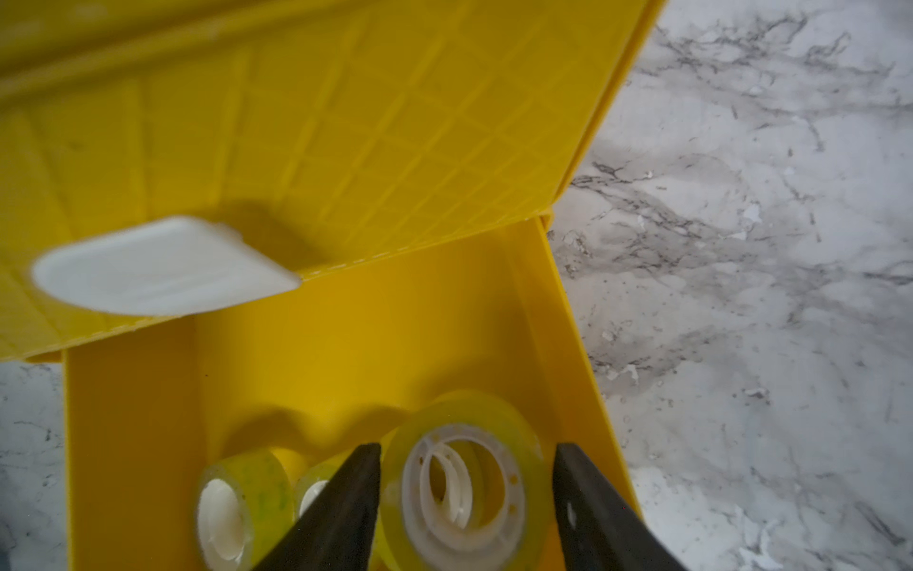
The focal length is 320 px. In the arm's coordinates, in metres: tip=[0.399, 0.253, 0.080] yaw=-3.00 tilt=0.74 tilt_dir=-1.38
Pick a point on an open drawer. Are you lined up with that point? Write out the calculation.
Open drawer: at (346, 356)
Going straight down, the gripper lands at: (466, 432)
Offset right in the image: about -0.063 m
Offset up in the image: about 0.033 m
Image right, in the arm's axes = (cos(yaw), sin(yaw)) = (cos(-3.00), sin(-3.00)) = (-0.990, -0.141)
Image up, in the arm's axes = (-sin(yaw), cos(yaw)) = (0.141, -0.990)
Move = offset right * image right + offset up * image up = -0.063 * (-0.990, -0.141) + 0.033 * (0.141, -0.990) = (0.067, -0.024) m
Goal = tip + move = (0.399, 0.253) + (0.067, -0.024) = (0.466, 0.229) m
Distance to move = sqrt(0.067^2 + (-0.024)^2) = 0.071 m
Lined up (within 0.02 m)? 0.071 >= 0.02, so no
